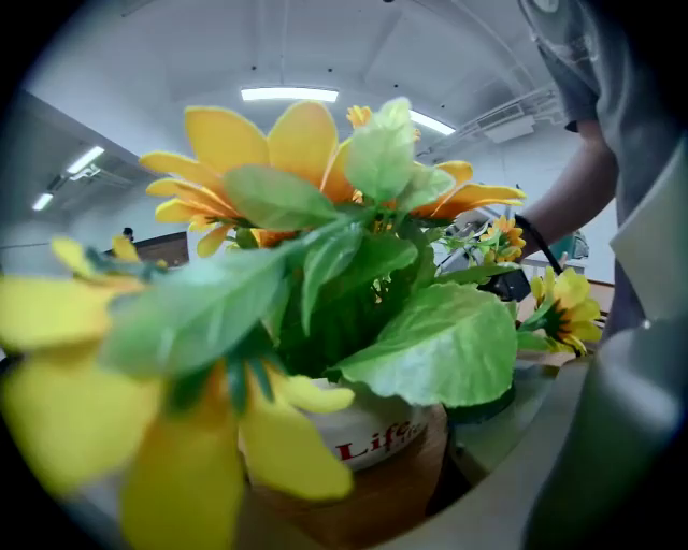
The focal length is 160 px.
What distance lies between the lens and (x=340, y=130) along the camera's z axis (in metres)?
2.604

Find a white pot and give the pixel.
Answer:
[378,438]

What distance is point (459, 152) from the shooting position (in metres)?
3.081
